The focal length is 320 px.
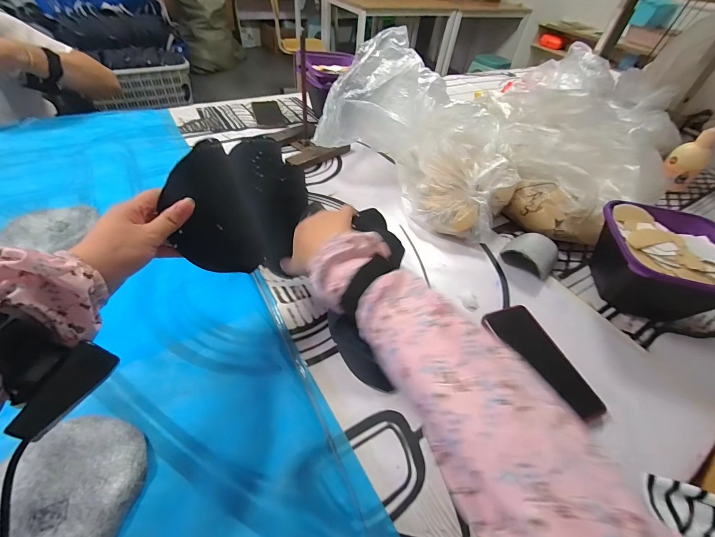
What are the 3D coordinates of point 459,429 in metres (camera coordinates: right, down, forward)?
(0.060, 0.094, 0.188)

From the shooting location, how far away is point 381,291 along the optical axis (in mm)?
265

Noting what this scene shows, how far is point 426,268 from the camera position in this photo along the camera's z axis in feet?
1.841

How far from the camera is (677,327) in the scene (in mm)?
505

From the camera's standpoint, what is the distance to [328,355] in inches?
16.71

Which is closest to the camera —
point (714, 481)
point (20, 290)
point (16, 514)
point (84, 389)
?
point (20, 290)

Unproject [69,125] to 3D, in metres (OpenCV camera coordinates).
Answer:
(-0.701, -0.347, 0.787)

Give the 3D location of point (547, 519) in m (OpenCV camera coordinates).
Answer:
(0.089, 0.117, 0.151)

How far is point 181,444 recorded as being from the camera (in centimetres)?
33.9

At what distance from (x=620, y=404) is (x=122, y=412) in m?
0.593

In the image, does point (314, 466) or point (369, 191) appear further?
point (369, 191)

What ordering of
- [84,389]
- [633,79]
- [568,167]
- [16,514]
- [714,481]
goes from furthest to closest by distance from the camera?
[633,79]
[568,167]
[714,481]
[16,514]
[84,389]

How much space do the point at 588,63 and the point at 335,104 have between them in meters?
0.892

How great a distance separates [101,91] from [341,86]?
0.736m

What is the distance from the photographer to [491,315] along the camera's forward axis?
0.485 m

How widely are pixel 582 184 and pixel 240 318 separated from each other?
601 mm

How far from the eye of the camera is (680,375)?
442 mm

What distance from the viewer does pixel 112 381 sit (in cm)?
37.1

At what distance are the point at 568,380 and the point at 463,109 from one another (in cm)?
53.1

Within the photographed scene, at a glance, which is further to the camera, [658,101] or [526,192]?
[658,101]

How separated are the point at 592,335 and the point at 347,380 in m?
0.374

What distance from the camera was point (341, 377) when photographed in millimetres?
408

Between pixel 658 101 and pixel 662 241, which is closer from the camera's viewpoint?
pixel 662 241
